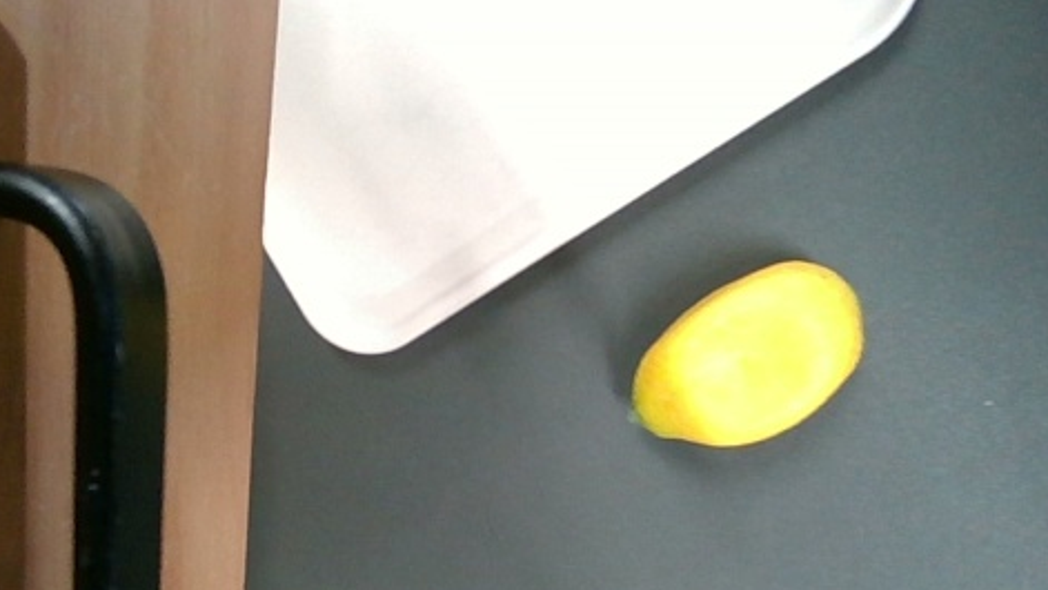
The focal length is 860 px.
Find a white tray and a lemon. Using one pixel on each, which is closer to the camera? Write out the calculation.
White tray: at (521, 36), depth ≈ 33.4 cm
Lemon: at (750, 364), depth ≈ 29.6 cm
Comparison: 29.6 < 33.4
Answer: lemon
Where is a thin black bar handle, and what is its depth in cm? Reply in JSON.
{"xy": [103, 241], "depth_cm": 11.0}
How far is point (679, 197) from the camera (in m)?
0.329
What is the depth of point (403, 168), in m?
0.358
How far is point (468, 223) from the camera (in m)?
0.354
